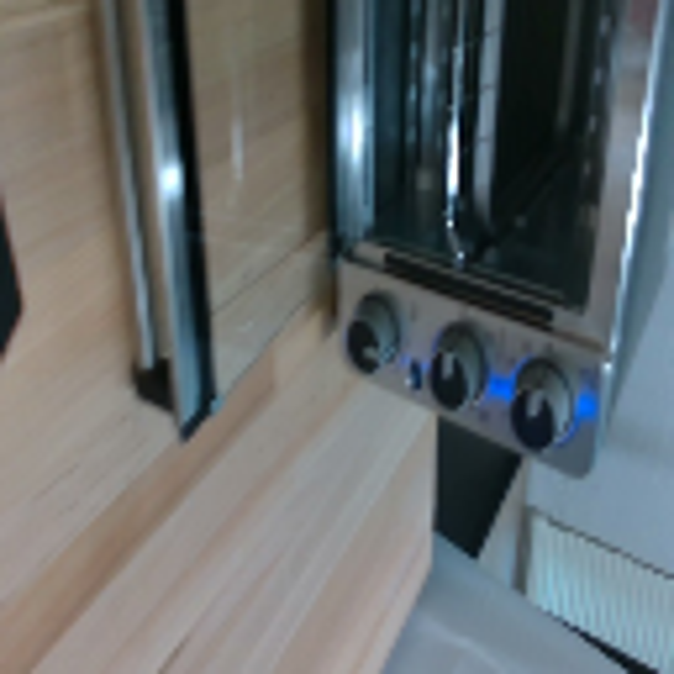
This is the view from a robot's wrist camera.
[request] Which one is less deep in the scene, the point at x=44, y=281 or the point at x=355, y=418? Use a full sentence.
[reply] Comparing how far the point at x=44, y=281 and the point at x=355, y=418 are from the camera, the nearer is the point at x=44, y=281.
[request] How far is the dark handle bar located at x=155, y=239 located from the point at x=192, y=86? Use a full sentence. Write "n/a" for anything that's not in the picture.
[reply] The dark handle bar located at x=155, y=239 and the point at x=192, y=86 sit about 5.6 cm from each other.
